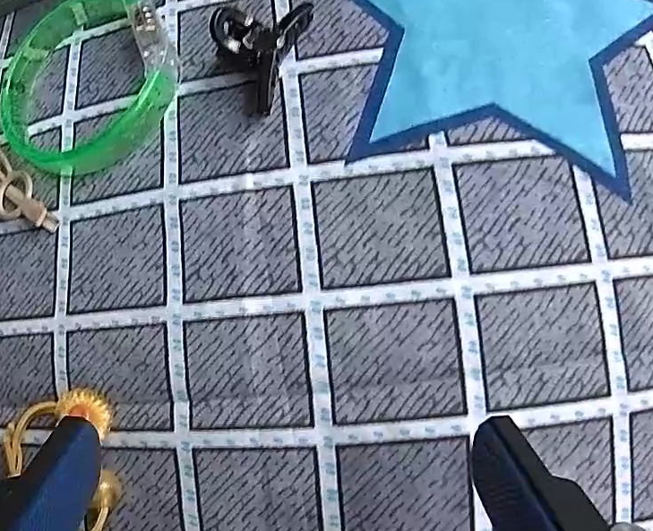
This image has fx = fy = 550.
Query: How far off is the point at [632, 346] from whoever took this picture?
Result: I'd estimate 14.3 cm.
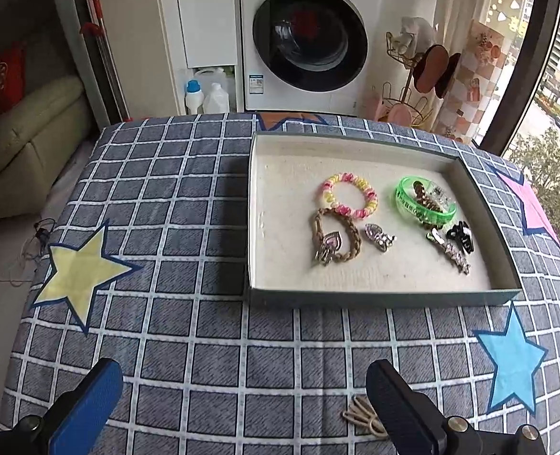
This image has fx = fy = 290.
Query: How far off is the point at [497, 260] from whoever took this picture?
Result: I'd estimate 28.1 cm.
